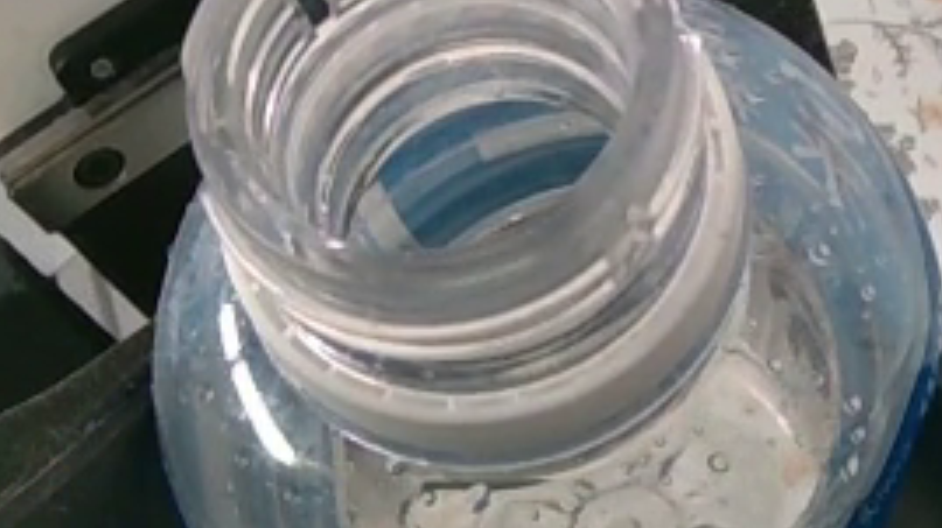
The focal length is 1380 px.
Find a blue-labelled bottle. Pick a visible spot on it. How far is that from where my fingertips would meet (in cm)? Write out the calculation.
Where the fingertips would meet: pixel (565, 322), depth: about 14.9 cm
Blue-labelled bottle: pixel (555, 326), depth: about 9.4 cm
Forward = object depth - fingertip depth = 9.4 - 14.9 = -5.5 cm
Right of the fingertips: about 0.0 cm
Down from the fingertips: about -0.7 cm
Straight-line distance = sqrt(forward^2 + right^2 + down^2) = sqrt((-5.5)^2 + 0.0^2 + (-0.7)^2) = 5.5 cm
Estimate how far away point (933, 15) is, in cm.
58.5
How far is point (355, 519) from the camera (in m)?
0.106
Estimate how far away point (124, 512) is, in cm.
10.0
